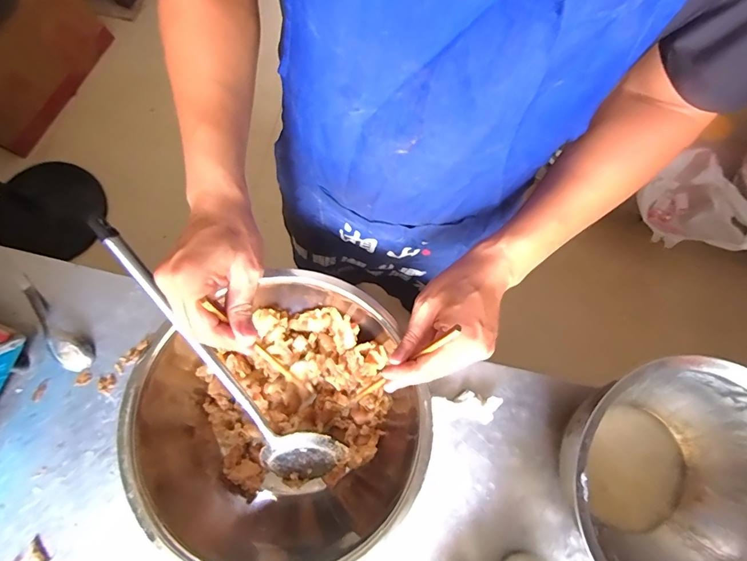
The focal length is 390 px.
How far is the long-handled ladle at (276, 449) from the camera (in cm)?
47.1
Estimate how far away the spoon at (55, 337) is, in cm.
56.3
